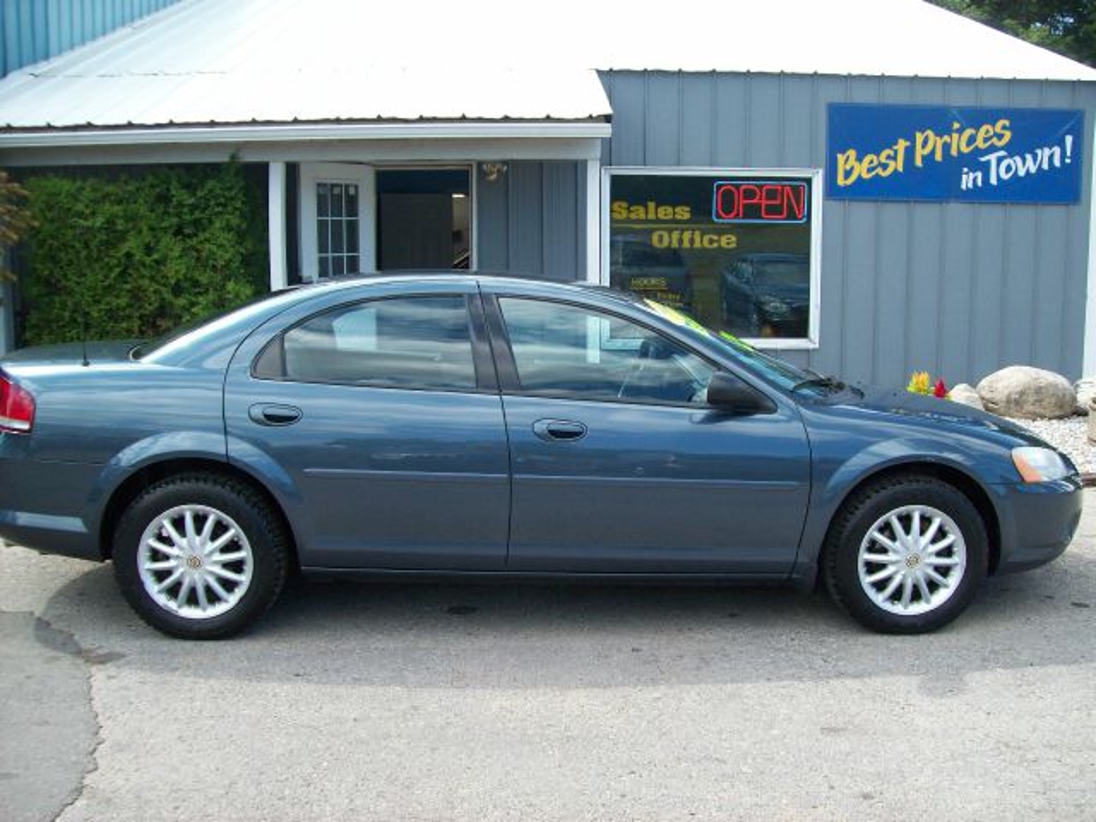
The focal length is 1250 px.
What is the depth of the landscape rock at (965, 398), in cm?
1067.6
